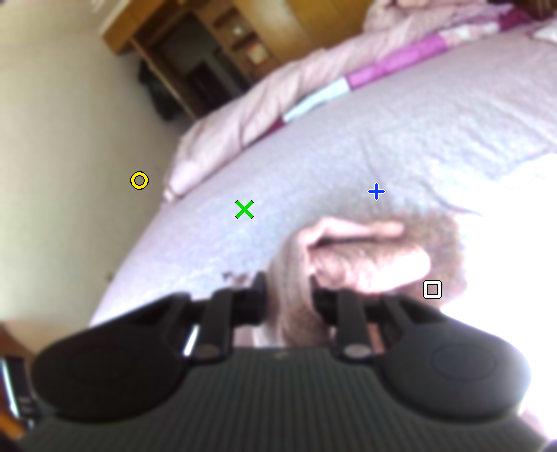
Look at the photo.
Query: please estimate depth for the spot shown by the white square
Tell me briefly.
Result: Roughly 19.6 cm.
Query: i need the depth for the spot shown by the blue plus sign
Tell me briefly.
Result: The depth is 34.3 cm.
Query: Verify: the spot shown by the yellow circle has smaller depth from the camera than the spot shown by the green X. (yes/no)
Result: No
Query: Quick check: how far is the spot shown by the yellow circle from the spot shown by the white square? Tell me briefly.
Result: ~260.3 cm
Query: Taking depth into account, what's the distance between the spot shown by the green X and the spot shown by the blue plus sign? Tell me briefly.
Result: approx 29.8 cm
